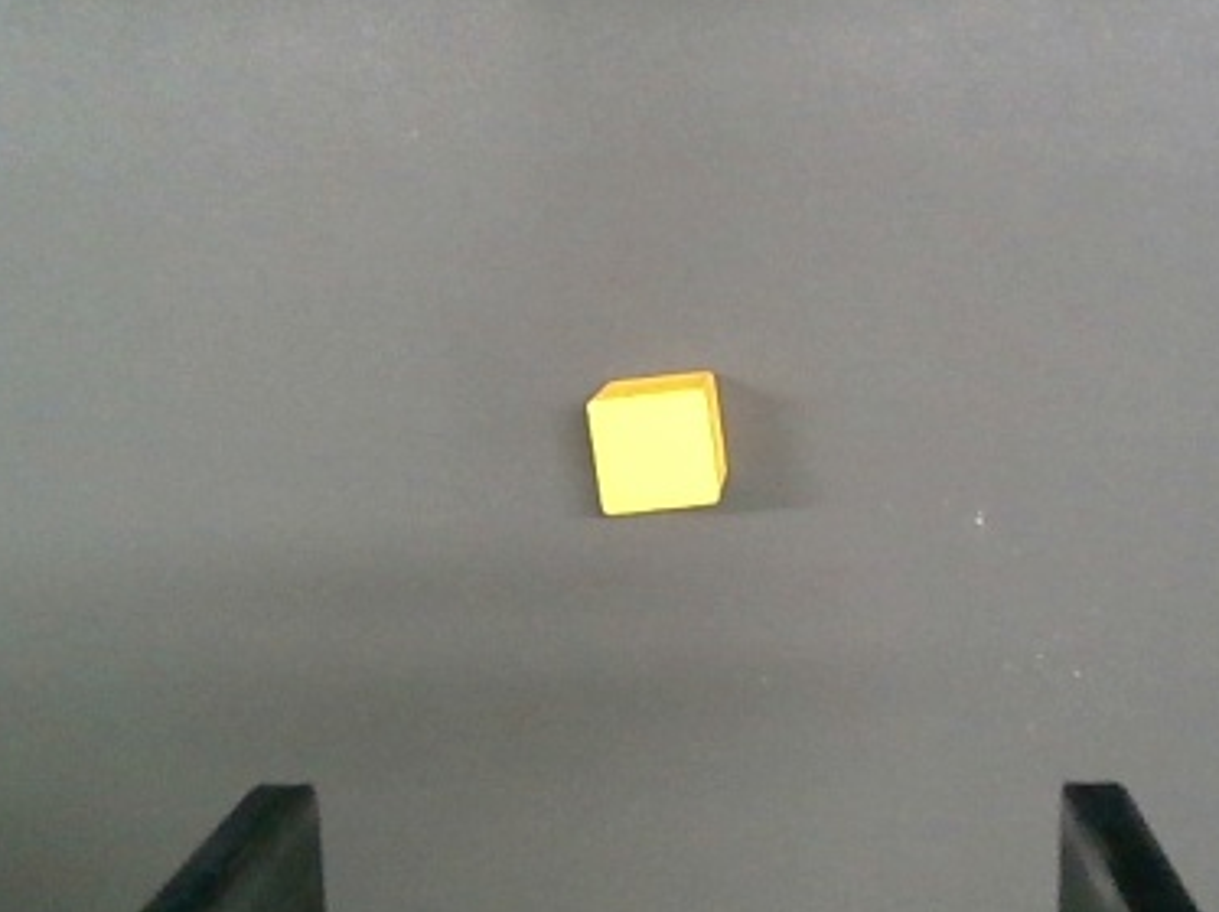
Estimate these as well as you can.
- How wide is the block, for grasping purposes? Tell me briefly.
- Side to side, the width of the block is about 5.3cm.
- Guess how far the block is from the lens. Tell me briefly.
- The block sits 52.6cm from the camera.
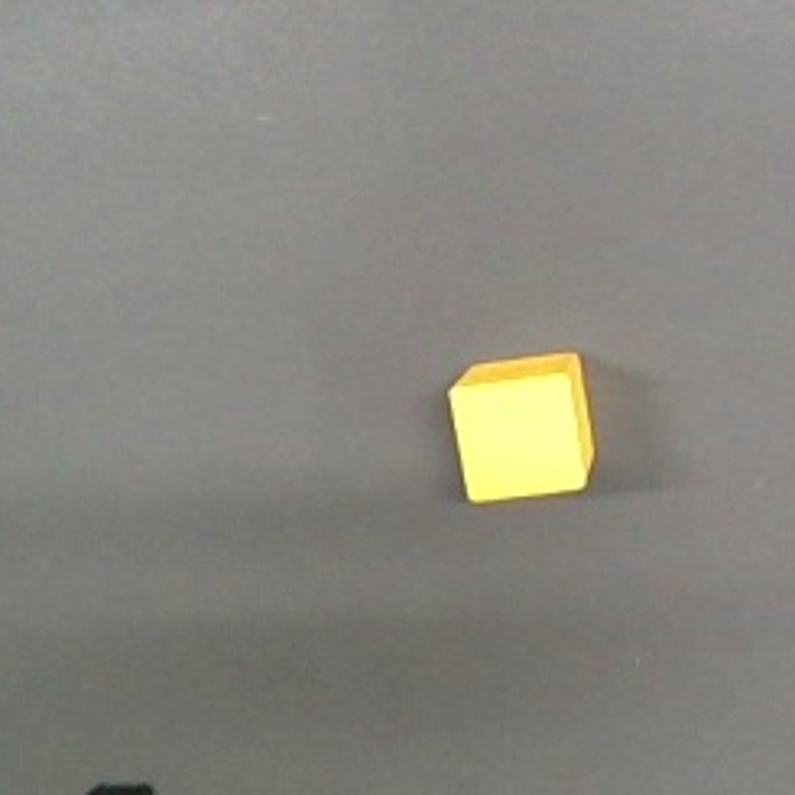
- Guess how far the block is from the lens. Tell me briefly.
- The block sits 51.6cm from the camera.
